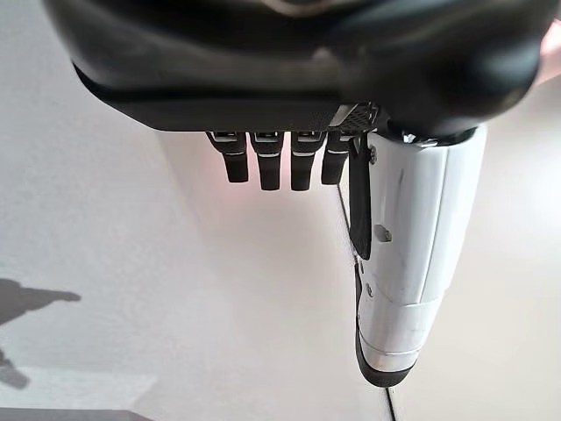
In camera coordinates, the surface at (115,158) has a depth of 18.6 in.
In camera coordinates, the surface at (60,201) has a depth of 15.0 in.
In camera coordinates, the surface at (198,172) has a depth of 24.4 in.
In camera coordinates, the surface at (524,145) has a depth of 44.3 in.
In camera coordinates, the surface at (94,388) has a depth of 13.1 in.
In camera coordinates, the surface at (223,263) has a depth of 22.7 in.
